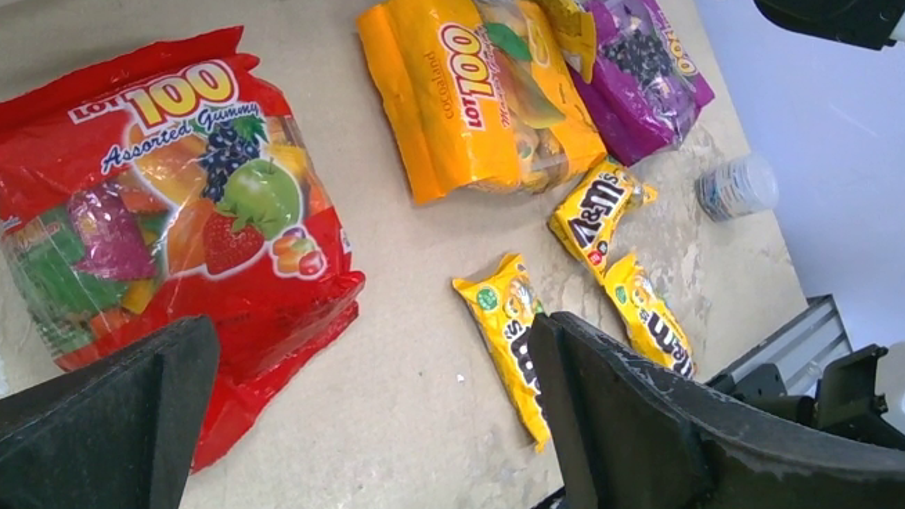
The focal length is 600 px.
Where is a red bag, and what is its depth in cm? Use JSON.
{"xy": [161, 209], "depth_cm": 22.6}
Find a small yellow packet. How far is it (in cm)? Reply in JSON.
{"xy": [657, 338], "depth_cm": 47.1}
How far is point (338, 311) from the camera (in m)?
0.31
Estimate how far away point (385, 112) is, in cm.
40.4
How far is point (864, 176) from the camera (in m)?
0.66
